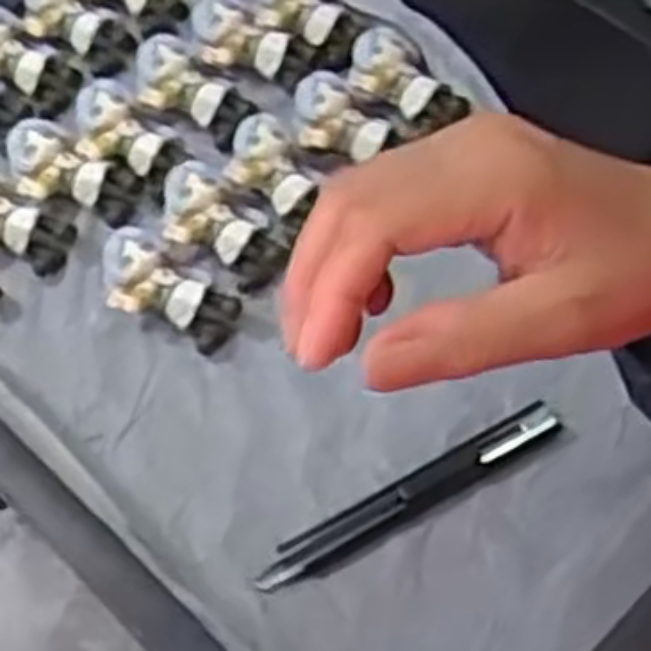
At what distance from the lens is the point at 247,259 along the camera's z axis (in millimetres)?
531

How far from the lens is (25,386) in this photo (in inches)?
20.31

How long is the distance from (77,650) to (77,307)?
147mm

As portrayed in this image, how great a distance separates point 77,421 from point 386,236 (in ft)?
0.71

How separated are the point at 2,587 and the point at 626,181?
0.28 metres

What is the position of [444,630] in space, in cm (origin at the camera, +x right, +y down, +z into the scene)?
(4.3, 11.0, 45.2)

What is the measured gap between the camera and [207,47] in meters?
0.57

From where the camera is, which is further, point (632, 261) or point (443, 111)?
point (443, 111)

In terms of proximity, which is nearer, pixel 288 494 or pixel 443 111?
pixel 288 494

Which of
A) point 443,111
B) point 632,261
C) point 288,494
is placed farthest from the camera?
point 443,111

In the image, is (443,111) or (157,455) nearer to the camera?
(157,455)

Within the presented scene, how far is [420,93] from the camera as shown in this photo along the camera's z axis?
1.786 feet

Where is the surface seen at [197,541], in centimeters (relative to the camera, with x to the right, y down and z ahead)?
(-4.9, 8.2, 47.4)

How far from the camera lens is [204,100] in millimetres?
564

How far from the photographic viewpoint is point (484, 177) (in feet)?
1.11

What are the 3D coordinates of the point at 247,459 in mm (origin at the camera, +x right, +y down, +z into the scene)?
(-31, 53, 494)

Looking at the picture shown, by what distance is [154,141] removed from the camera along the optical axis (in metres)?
0.55

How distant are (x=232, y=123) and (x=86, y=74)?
0.253 ft

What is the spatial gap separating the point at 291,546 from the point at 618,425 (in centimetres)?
13.5

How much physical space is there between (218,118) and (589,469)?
226 mm

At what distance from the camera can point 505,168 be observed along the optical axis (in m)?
0.34

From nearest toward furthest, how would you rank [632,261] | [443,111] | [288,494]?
[632,261] → [288,494] → [443,111]

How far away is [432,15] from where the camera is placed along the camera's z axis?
55.4cm
